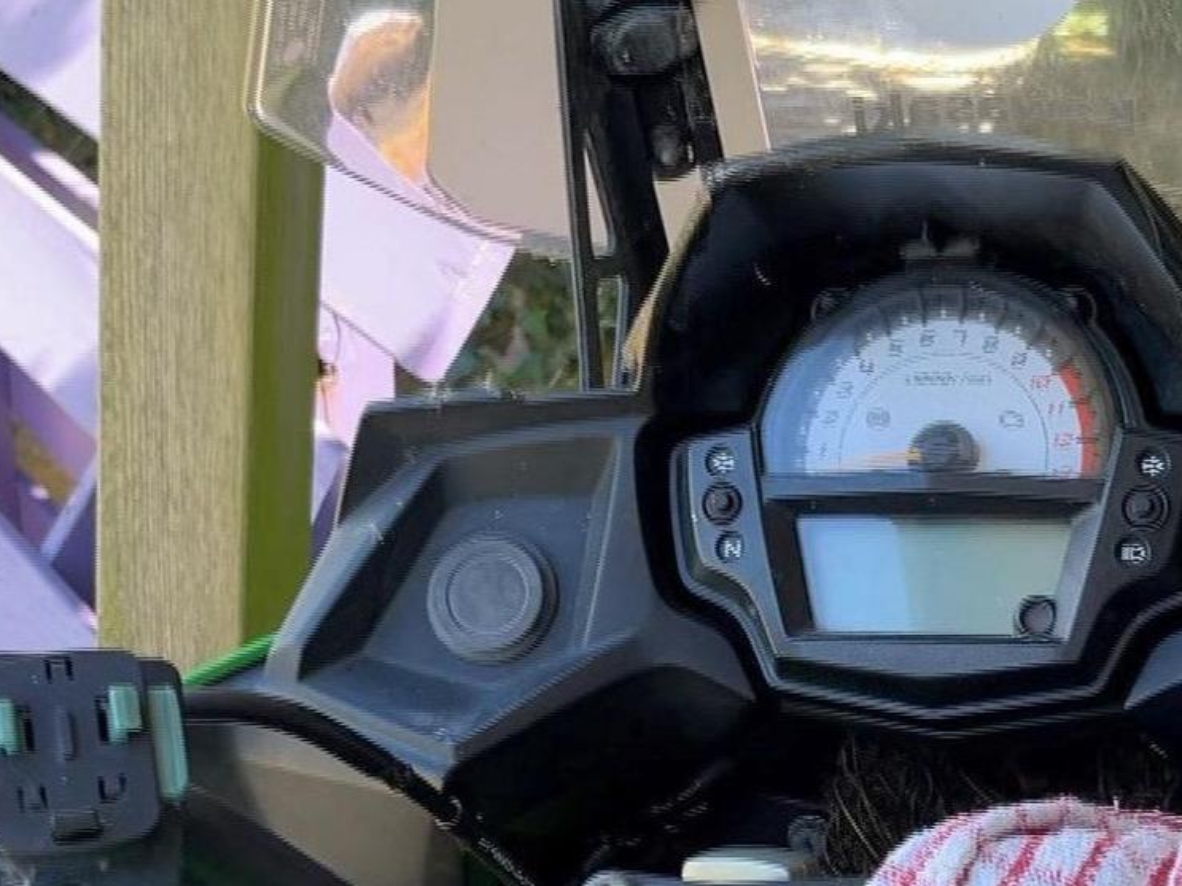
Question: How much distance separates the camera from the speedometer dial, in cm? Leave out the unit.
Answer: 114.4

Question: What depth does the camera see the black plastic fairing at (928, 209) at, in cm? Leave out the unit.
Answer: 113.2

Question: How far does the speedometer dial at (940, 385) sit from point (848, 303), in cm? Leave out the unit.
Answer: 3.7

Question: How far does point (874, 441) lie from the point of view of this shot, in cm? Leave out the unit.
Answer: 114.7

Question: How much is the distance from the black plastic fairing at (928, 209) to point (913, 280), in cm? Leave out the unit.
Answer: 2.3

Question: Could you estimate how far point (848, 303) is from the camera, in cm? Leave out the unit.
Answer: 115.2

